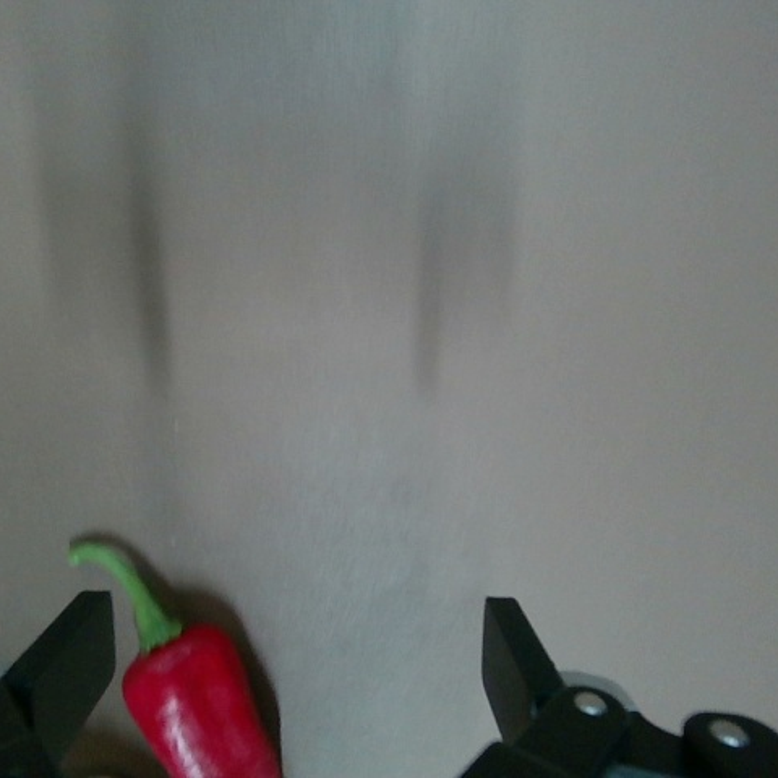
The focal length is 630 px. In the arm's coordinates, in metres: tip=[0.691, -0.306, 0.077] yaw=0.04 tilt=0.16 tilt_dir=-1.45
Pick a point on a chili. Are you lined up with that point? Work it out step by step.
Chili: pixel (196, 715)
Where the gripper would land: (309, 512)
Error right in the picture ≈ -0.042 m
Error up in the picture ≈ -0.066 m
Picture right, in the arm's axes = (cos(yaw), sin(yaw)) = (cos(0.04), sin(0.04)) = (0.999, 0.040)
Picture up, in the arm's axes = (-sin(yaw), cos(yaw)) = (-0.040, 0.999)
Move = error right * picture right + error up * picture up = -0.042 * (0.999, 0.040) + (-0.066) * (-0.040, 0.999) = (-0.039, -0.068) m
Goal = tip + move = (0.691, -0.306) + (-0.039, -0.068) = (0.652, -0.374) m
Distance to move = sqrt((-0.039)^2 + (-0.068)^2) = 0.078 m
Lined up (within 0.02 m)? 0.078 >= 0.02, so no
